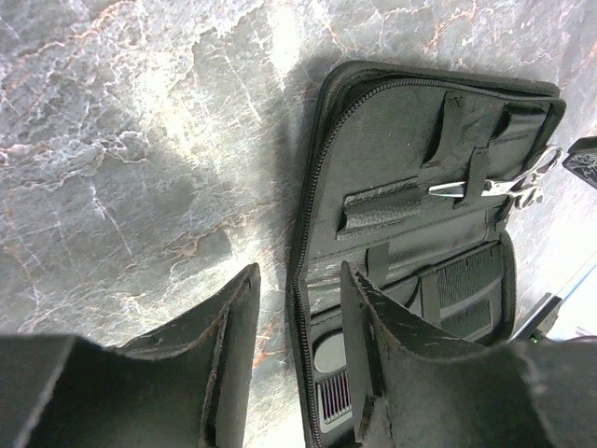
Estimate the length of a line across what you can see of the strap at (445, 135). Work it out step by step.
Real size ≈ 3.9 cm
Endpoints: (436, 165), (460, 92)
Size in the image = √((460 − 436)² + (165 − 92)²) = 77 px
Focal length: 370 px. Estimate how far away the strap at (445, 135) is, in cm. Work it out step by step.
Distance from the camera = focal length × real size ÷ size in the image = 370 × 3.9 ÷ 77 = 18.7 cm
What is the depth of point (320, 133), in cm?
14.2
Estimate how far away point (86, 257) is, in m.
0.120
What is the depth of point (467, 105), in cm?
19.3
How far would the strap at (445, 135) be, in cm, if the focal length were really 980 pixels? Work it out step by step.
Distance from the camera = focal length × real size ÷ size in the image = 980 × 3.9 ÷ 77 = 49.6 cm
